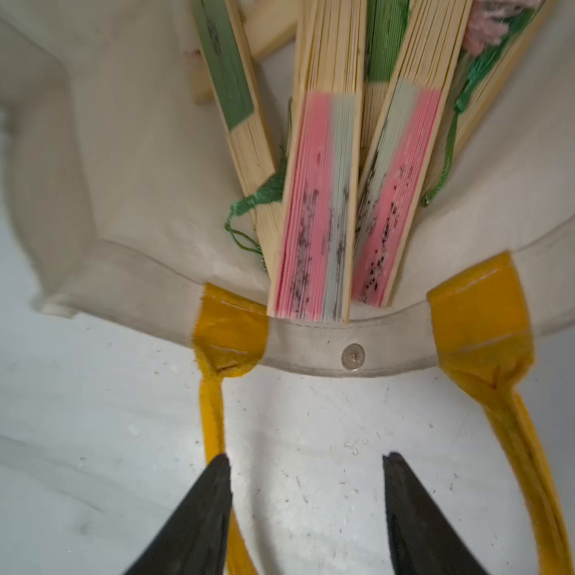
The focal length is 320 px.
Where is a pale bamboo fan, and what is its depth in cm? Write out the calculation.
Location: (311, 282)
Endpoints: (289, 156), (357, 162)
Apparent size = √((357 − 289)² + (162 − 156)²) = 68 px
Physical size ≈ 3.4 cm
Depth = focal length × physical size ÷ apparent size = 320 × 3.4 ÷ 68 = 16.0 cm
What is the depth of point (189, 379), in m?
0.217
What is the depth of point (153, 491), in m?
0.208
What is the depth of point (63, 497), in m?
0.223
